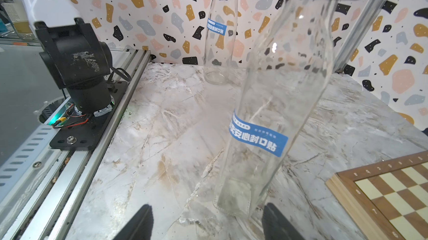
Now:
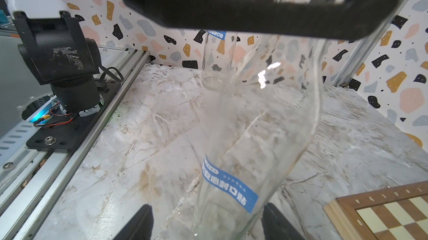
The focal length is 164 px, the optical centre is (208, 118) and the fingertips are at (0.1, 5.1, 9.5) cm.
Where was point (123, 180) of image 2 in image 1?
[143, 171]
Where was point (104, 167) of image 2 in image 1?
[123, 161]
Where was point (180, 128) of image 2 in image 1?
[188, 121]
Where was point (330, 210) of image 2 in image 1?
[331, 184]
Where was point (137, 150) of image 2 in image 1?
[151, 144]
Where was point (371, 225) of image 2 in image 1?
[368, 193]
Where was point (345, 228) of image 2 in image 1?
[345, 197]
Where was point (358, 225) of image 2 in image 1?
[357, 194]
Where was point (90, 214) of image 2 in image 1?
[118, 201]
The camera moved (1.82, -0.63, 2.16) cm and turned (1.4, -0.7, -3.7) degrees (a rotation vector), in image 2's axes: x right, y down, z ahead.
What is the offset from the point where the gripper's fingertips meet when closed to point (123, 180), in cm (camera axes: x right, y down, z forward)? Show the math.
In image 1: (143, 171)
Lens distortion: small
Without the rotation = (143, 171) rotated by (-1.4, 0.7, 3.7) degrees = (141, 171)
Shift in x = 141 - 123 = 18 px
Pixels from centre = 141 - 208 = -67 px
Depth = (focal length × move right - pixels from centre × move ahead) / shift = (164 × 1.82 - (-67) × 2.16) / 18 = (298.48 - (-144.72)) / 18 = 443.2 / 18 = 24.6 cm
Right of the camera ≈ -12.7 cm
Down from the camera ≈ 8.7 cm
Offset = (right, down, depth) - fingertips = (-12.7, 8.7, 24.6) - (0.1, 5.1, 9.5) = (-12.8, 3.6, 15.1) cm
Between the fingers? no
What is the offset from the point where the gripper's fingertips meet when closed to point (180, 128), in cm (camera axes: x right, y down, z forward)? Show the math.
In image 1: (188, 121)
Lens distortion: small
Without the rotation = (188, 121) rotated by (-1.4, 0.7, 3.7) degrees = (190, 124)
Shift in x = 190 - 180 = 10 px
Pixels from centre = 190 - 208 = -18 px
Depth = (focal length × move right - pixels from centre × move ahead) / shift = (164 × 1.82 - (-18) × 2.16) / 10 = (298.48 - (-38.88)) / 10 = 337.36 / 10 = 33.7 cm
Right of the camera ≈ -5.8 cm
Down from the camera ≈ 1.8 cm
Offset = (right, down, depth) - fingertips = (-5.8, 1.8, 33.7) - (0.1, 5.1, 9.5) = (-5.9, -3.3, 24.2) cm
Between the fingers? no
